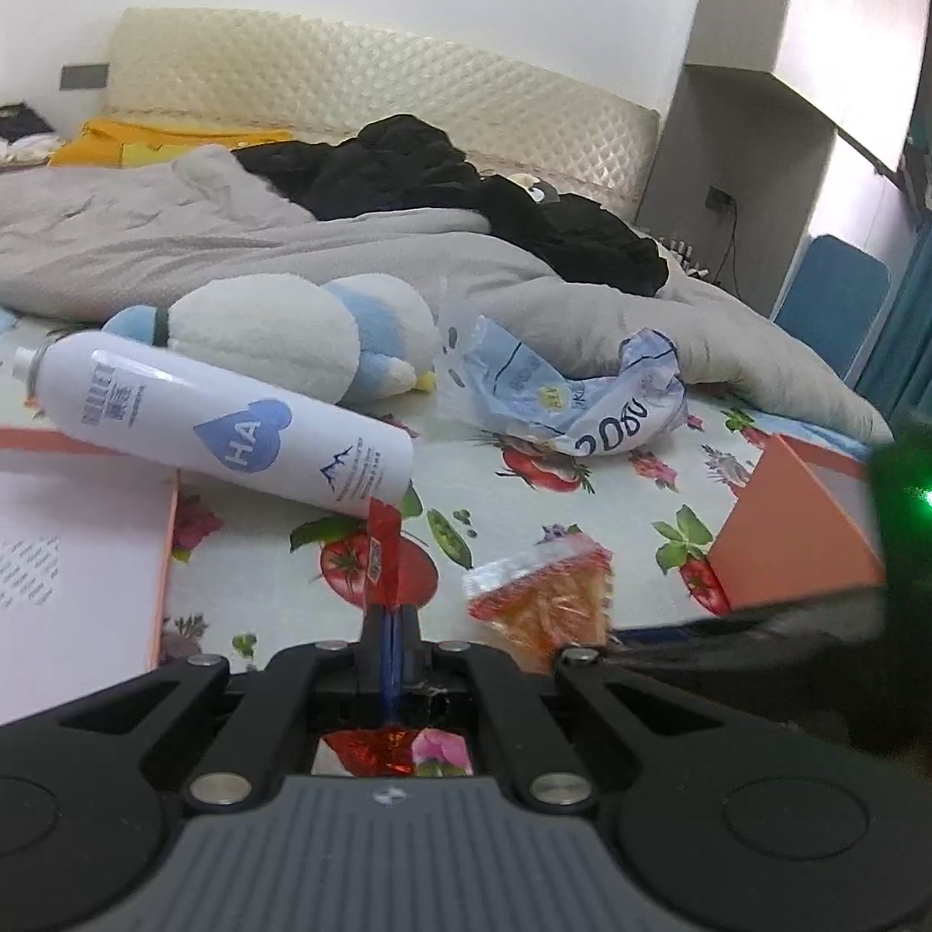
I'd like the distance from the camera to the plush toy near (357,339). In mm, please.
381 mm

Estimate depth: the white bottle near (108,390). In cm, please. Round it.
26 cm

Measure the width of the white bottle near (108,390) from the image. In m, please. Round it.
0.06 m

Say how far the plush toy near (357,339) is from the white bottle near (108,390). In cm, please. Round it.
18 cm

